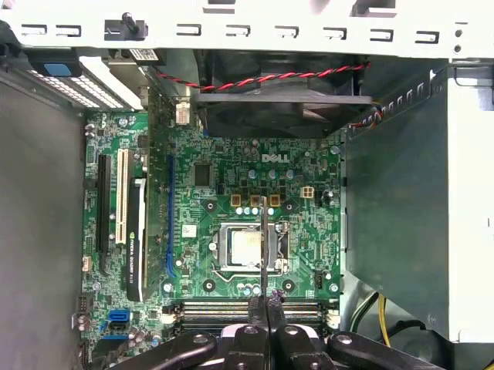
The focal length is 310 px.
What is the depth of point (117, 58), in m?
0.18
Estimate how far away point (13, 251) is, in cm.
20.7
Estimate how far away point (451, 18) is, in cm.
14.1
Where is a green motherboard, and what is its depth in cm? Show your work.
Location: (206, 183)
Edges: (84, 224), (338, 234)
Size in pixels = sqrt((338 - 84)^2 + (234 - 224)^2) = 254 px
True size ≈ 24.3 cm
Depth = focal length * true size / size in pixels = 310 * 24.3 / 254 = 29.7 cm
